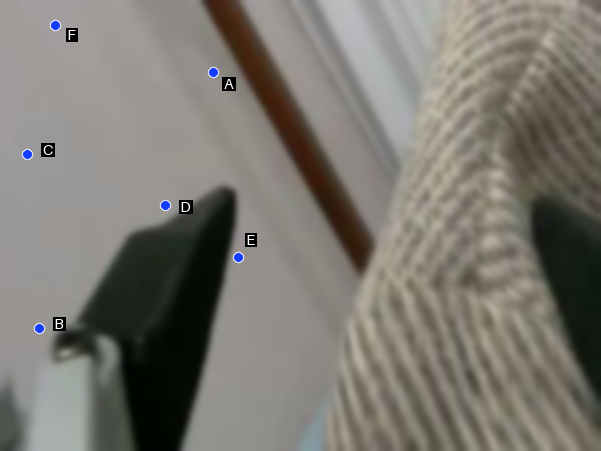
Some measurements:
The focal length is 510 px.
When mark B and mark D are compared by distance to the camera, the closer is mark B.
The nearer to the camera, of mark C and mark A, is mark C.
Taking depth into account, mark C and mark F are 156 millimetres apart.
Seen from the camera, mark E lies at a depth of 790 millimetres.
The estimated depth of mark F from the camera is 682 millimetres.
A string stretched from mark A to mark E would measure 247 millimetres.
